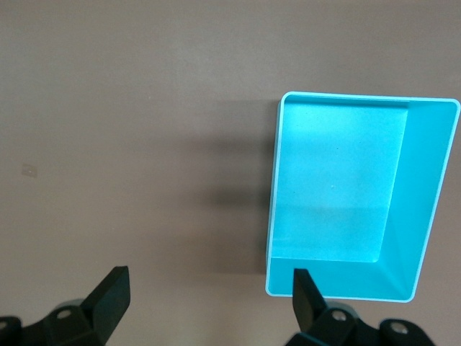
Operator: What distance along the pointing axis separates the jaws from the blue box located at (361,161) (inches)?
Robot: 13.4 in more.
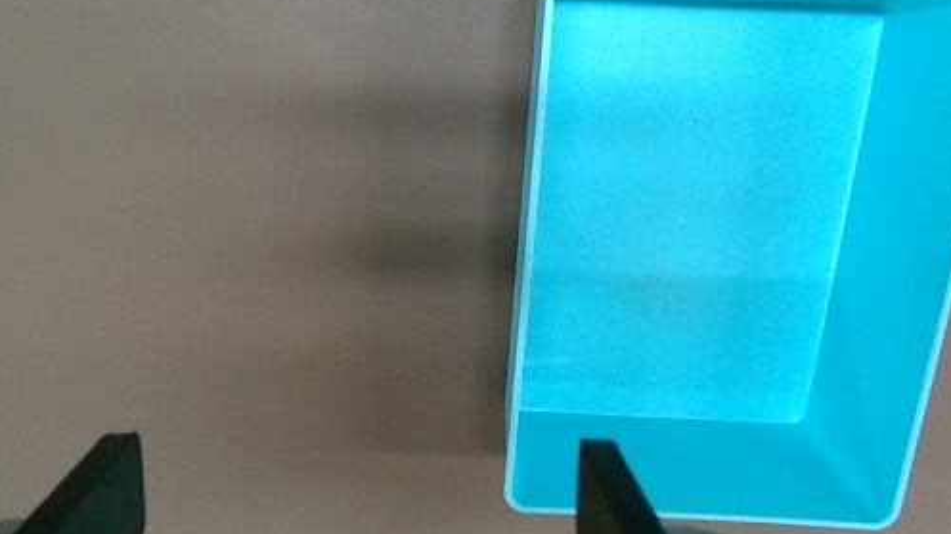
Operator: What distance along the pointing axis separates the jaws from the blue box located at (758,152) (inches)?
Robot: 13.4 in more.
